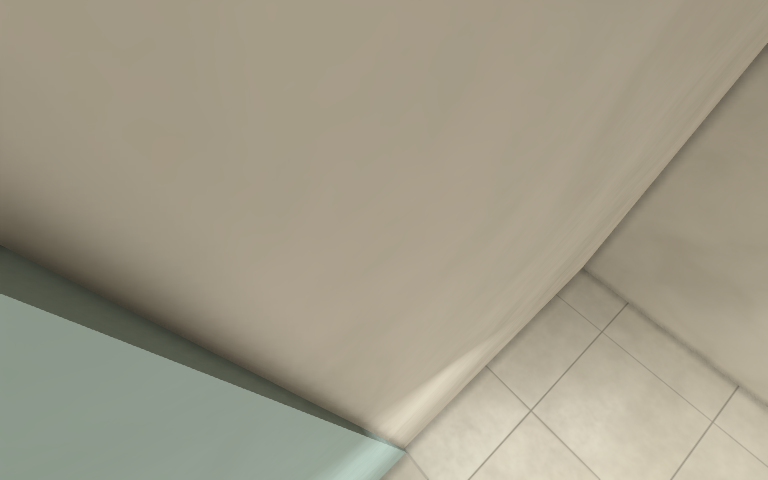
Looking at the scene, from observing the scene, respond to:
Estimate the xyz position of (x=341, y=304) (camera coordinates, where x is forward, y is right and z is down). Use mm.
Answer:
(257, -28, 43)

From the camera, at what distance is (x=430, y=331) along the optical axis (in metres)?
0.511

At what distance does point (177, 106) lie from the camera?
0.333ft

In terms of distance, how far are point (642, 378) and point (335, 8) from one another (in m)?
2.435

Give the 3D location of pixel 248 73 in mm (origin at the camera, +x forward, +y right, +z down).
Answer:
(109, -38, -47)

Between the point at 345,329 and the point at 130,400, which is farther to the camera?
the point at 345,329

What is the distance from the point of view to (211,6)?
0.301 feet

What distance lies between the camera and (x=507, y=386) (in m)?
2.027

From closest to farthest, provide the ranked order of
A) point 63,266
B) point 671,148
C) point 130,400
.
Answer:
point 63,266 < point 130,400 < point 671,148

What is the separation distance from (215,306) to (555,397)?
2.192 metres

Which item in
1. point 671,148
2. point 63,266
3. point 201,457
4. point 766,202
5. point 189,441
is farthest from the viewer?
point 766,202

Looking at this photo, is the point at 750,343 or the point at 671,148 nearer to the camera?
the point at 671,148

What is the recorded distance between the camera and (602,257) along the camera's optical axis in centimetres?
212.0

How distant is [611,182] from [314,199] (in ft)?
2.527

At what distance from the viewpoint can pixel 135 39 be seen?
8.6 cm

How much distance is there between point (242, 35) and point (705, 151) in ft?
5.722

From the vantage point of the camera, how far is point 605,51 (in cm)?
28.4

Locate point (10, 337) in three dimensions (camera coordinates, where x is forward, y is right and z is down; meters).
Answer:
(0.090, -0.087, 0.023)

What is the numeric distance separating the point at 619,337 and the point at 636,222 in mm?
691

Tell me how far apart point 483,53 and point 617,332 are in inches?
93.10

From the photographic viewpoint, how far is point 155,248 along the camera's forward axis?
0.126 m

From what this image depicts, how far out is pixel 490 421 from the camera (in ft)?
6.411

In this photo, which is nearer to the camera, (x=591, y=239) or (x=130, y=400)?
(x=130, y=400)
